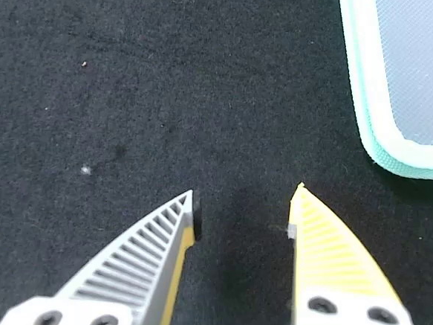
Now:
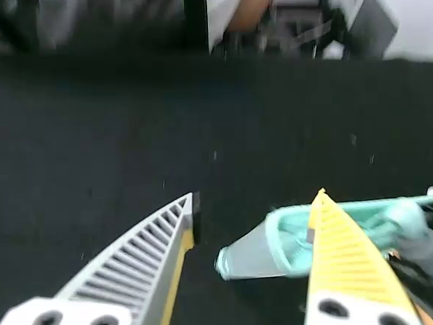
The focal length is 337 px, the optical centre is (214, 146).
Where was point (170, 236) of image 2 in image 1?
on the gripper
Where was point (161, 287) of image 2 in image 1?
on the gripper
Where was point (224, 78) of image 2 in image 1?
out of view
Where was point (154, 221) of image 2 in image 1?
on the gripper
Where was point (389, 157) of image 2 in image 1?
out of view
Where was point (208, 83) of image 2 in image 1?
out of view
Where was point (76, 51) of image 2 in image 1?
out of view
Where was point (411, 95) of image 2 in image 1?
out of view
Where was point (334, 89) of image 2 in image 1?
out of view
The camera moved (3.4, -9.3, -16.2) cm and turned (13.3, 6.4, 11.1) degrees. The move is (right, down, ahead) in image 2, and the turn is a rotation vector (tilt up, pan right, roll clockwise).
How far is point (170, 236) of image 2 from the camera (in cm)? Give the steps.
Same point in image 1: it moves with the camera, so can't triangulate
Estimated depth ≈ 10.8 cm
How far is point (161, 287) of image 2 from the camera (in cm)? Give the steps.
Same point in image 1: it moves with the camera, so can't triangulate
Estimated depth ≈ 9.2 cm
